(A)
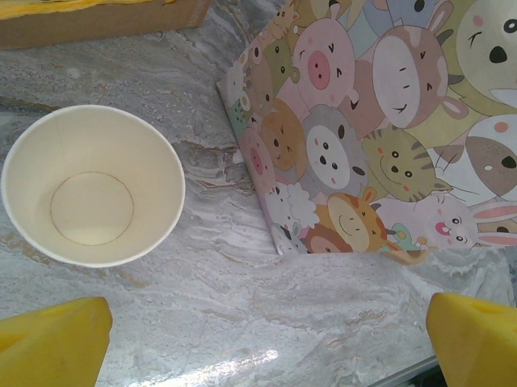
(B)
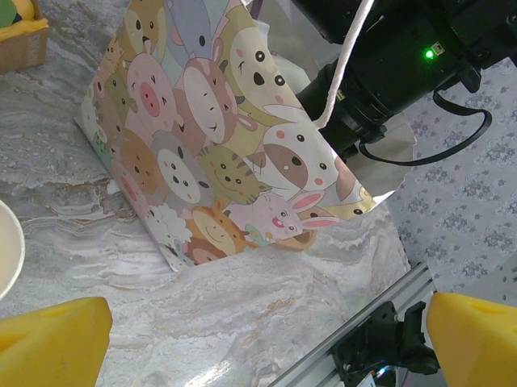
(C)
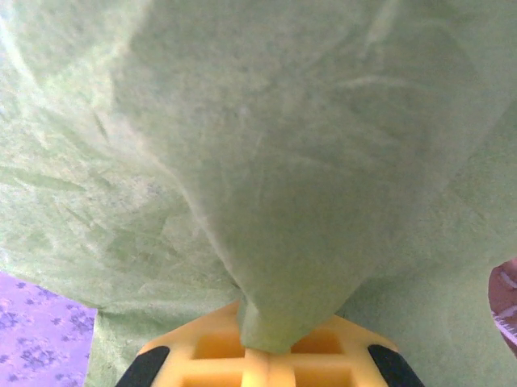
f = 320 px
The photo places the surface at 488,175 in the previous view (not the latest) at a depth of 655 millimetres.
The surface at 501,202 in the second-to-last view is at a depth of 646 millimetres.
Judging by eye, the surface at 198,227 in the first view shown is 323 millimetres from the camera.
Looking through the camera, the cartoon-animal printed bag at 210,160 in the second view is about 219 millimetres away.
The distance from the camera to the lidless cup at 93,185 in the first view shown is 260 millimetres.
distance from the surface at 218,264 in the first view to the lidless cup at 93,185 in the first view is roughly 140 millimetres
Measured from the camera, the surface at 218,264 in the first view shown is 327 millimetres away.
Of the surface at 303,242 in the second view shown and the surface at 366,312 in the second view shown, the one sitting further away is the surface at 366,312 in the second view shown.
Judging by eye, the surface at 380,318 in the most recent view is 103 millimetres from the camera.
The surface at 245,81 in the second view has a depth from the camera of 168 millimetres.
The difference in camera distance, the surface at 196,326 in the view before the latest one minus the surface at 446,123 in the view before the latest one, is -325 millimetres.
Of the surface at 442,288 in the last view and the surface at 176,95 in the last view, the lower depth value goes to the surface at 176,95 in the last view.
